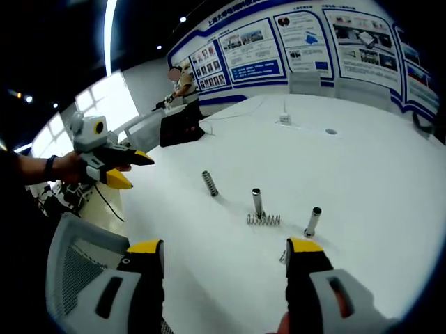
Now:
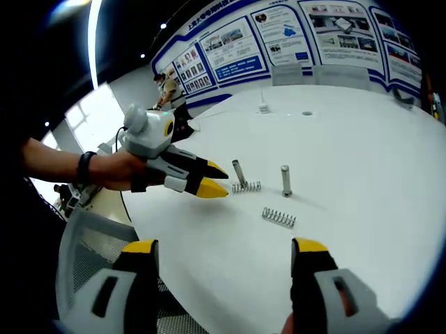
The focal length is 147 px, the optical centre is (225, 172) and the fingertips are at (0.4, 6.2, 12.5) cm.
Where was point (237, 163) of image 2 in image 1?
[258, 193]
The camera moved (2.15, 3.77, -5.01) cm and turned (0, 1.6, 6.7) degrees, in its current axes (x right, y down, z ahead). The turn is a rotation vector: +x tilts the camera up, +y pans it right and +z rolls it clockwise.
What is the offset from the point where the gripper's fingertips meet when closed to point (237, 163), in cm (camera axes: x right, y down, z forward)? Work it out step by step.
Same point in image 1: (258, 193)
Lens distortion: small
Without the rotation = (258, 193) rotated by (0, -1.6, -6.7) degrees = (256, 189)
Disparity in y = 189 - 163 = 26 px
Pixels from centre = 189 - 172 = 17 px
Depth = (focal length * move down - pixels from centre * move ahead) / disparity = (147 * 3.77 - 17 * (-5.01)) / 26 = (554.19 - (-85.17)) / 26 = 639.36 / 26 = 24.6 cm
Right of the camera = (x - centre x) * depth / focal length = (237 - 225) * 24.6 / 147 = 2.0 cm
Down from the camera = (y - centre y) * depth / focal length = (163 - 172) * 24.6 / 147 = -1.5 cm
Offset = (right, down, depth) - fingertips = (2.0, -1.5, 24.6) - (0.4, 6.2, 12.5) = (1.6, -7.7, 12.1) cm
Would the fingertips close on that exact spot? no
